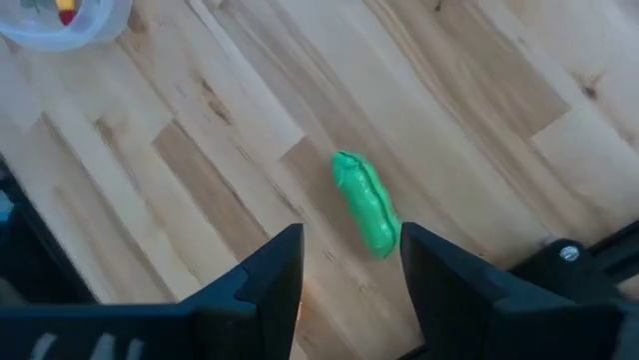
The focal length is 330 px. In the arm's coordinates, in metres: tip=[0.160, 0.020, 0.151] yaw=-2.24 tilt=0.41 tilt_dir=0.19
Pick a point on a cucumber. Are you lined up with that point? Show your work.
Cucumber: at (364, 204)
Spot straight below the gripper: (402, 186)
Offset right in the image ≈ -0.026 m
Offset up in the image ≈ -0.012 m
Image right, in the arm's axes = (cos(yaw), sin(yaw)) = (cos(-2.24), sin(-2.24)) = (-0.620, -0.784)
Image up, in the arm's axes = (-sin(yaw), cos(yaw)) = (0.784, -0.620)
Move = offset right × image right + offset up × image up = -0.026 × (-0.620, -0.784) + (-0.012) × (0.784, -0.620) = (0.007, 0.028) m
Target = tip + move = (0.160, 0.020) + (0.007, 0.028) = (0.167, 0.048) m
Distance to move = √(0.007² + 0.028²) = 0.029 m
Lined up (within 0.02 m)? 0.029 ≥ 0.02, so no
